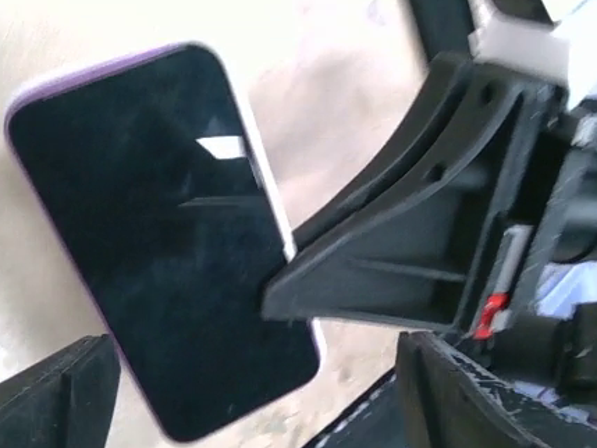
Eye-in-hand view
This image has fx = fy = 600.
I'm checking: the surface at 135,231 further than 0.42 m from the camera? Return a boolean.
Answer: false
